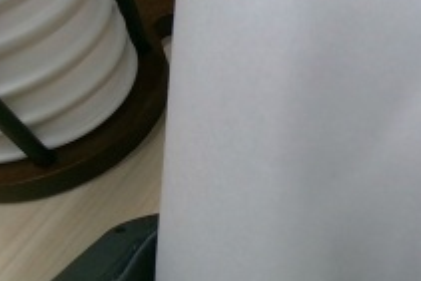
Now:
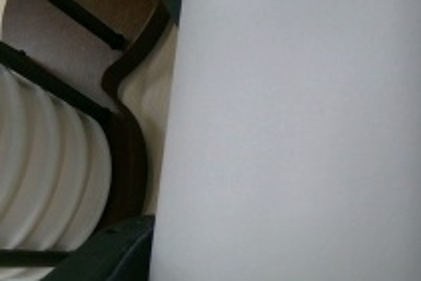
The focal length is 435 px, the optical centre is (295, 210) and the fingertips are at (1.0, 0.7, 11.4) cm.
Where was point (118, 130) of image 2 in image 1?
[152, 66]
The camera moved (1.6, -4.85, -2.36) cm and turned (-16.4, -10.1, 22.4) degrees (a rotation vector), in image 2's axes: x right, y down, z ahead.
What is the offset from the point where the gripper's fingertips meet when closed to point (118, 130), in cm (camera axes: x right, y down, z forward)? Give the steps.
Match in image 1: (152, 66)
Lens distortion: small
With the camera's turn undone = (152, 66) rotated by (16.4, 10.1, -22.4) degrees = (148, -15)
Disparity in y = -15 - 130 = -145 px
Pixels from centre = -15 - 210 = -225 px
Depth = (focal length · move down - pixels from centre · move ahead) / disparity = (435 · (-4.85) - (-225) · (-2.36)) / (-145) = (-2109.75 - 531) / (-145) = -2640.75 / (-145) = 18.2 cm
Right of the camera = (x - centre x) · depth / focal length = (118 - 295) · 18.2 / 435 = -7.4 cm
Down from the camera = (y - centre y) · depth / focal length = (130 - 210) · 18.2 / 435 = -3.3 cm
Offset = (right, down, depth) - fingertips = (-7.4, -3.3, 18.2) - (1.0, 0.7, 11.4) = (-8.4, -4.0, 6.8) cm
Between the fingers? no
